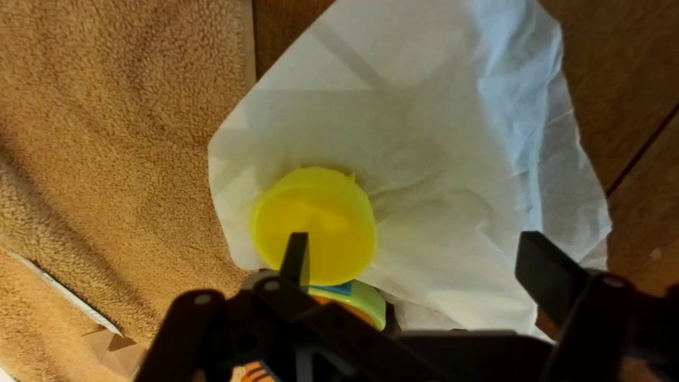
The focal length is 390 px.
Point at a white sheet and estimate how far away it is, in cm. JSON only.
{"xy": [414, 133], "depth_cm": 17.0}
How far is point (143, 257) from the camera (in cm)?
25.5
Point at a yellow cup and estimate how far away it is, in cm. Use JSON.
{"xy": [318, 228], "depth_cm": 18.0}
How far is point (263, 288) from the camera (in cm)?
11.3
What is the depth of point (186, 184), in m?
0.214
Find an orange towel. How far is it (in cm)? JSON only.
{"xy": [133, 133], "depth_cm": 20.0}
